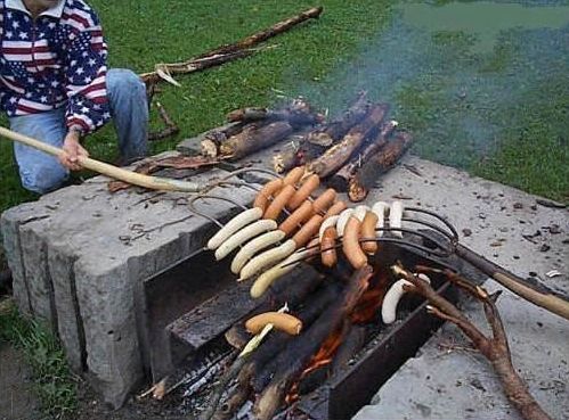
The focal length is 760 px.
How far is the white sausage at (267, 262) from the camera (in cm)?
284.4
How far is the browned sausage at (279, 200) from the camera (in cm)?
316.4
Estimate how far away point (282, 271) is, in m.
2.801
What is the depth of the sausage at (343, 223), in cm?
300.8
